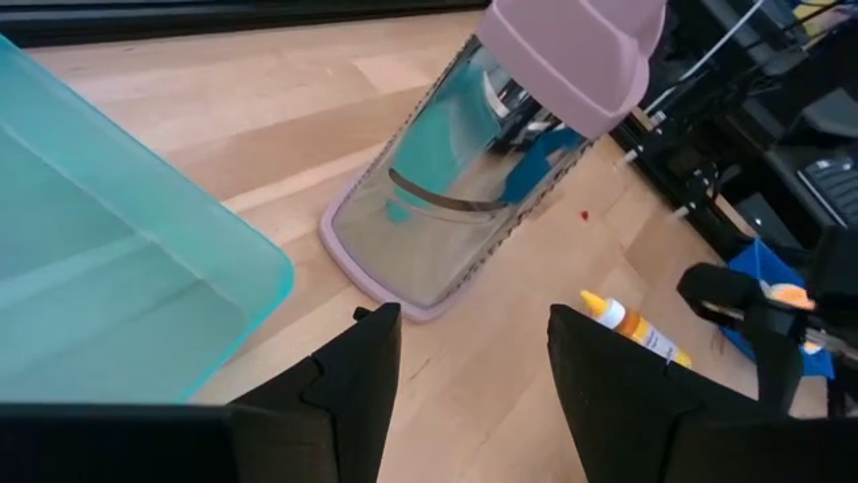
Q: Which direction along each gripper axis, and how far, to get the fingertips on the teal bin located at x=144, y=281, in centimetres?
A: 17.1 to the left; 4.5 down; 12.1 forward
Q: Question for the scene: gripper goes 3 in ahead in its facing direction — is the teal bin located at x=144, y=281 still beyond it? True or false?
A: true
